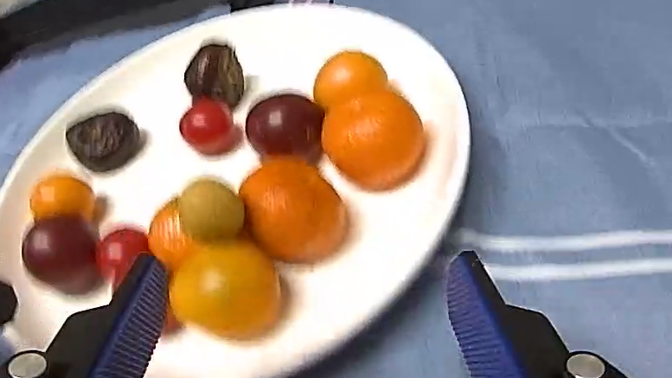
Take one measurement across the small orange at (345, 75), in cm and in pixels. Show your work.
Actual size ≈ 3.5 cm
Edge pixels: (313, 88), (379, 63)
Size in the image = √((379 − 313)² + (88 − 63)²) = 71 px
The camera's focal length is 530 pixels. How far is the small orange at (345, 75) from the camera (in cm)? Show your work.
Depth = focal length × actual size ÷ size in the image = 530 × 3.5 ÷ 71 = 26.1 cm
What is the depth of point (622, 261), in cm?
17.5
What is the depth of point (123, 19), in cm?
50.1
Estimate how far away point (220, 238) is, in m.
0.193
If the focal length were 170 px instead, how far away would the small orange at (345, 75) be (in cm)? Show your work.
Depth = focal length × actual size ÷ size in the image = 170 × 3.5 ÷ 71 = 8.4 cm
